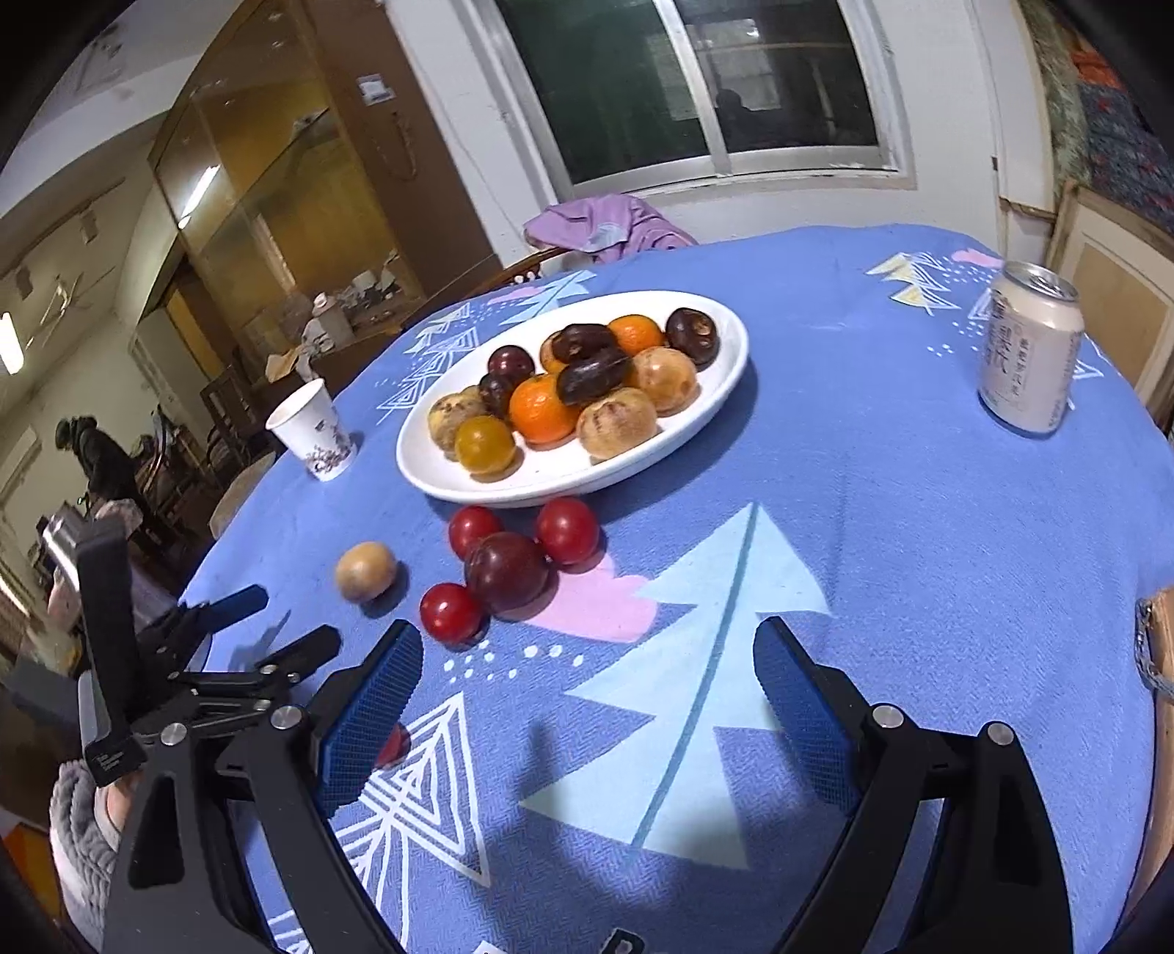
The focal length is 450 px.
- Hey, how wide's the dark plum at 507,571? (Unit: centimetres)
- About 3.8cm
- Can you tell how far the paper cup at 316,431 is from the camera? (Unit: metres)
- About 0.364m
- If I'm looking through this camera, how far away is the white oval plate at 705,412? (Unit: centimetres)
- About 21.7cm
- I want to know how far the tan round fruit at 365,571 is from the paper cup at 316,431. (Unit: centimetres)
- About 21.2cm
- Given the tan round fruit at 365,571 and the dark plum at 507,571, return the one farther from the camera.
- The tan round fruit
